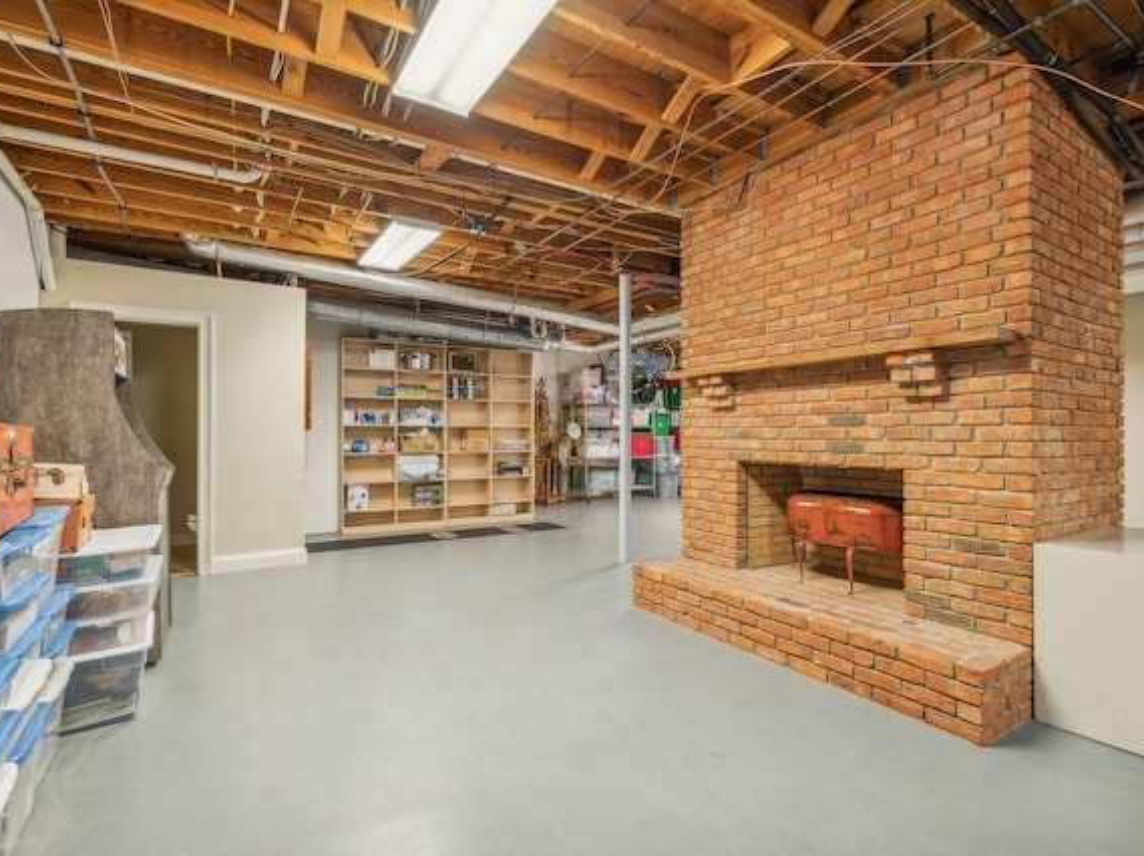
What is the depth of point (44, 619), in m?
1.957
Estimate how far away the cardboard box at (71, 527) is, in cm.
247.1
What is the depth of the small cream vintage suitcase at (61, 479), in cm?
247.1
